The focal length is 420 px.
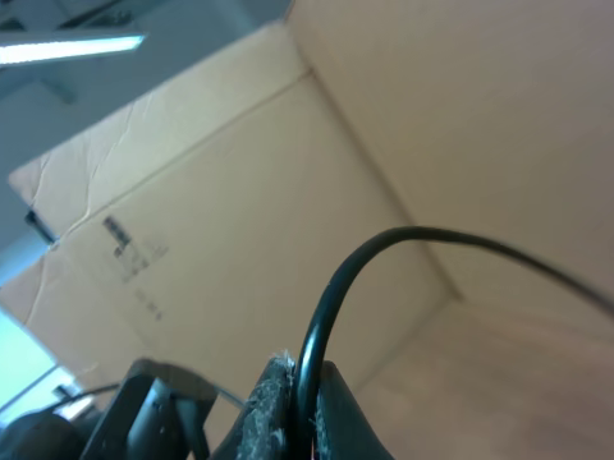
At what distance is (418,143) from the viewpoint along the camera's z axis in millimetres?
746

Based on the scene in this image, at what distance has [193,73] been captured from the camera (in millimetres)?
881

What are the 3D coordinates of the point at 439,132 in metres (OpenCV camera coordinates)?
(0.217, -0.161, 0.677)

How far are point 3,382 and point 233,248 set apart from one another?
3438 millimetres

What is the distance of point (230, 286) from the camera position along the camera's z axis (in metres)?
0.906

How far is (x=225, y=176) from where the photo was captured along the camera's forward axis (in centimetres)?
90.1

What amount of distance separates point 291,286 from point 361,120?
395mm

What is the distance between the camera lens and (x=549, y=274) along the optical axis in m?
0.681

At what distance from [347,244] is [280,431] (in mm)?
925

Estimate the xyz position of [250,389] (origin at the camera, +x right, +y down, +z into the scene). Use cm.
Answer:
(-12.5, 35.1, 91.7)

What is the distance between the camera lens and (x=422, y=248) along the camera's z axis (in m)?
1.035

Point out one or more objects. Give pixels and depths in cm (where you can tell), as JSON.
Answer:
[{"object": "cable", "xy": [342, 288]}, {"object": "cardboard box wall", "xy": [521, 166], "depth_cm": 57.7}]

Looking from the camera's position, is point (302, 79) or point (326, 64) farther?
point (302, 79)

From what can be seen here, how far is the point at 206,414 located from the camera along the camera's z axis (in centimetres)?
30.6

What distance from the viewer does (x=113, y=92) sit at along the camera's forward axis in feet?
11.762

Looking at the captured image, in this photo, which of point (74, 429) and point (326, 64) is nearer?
point (74, 429)

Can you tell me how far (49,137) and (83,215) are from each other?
3197 mm
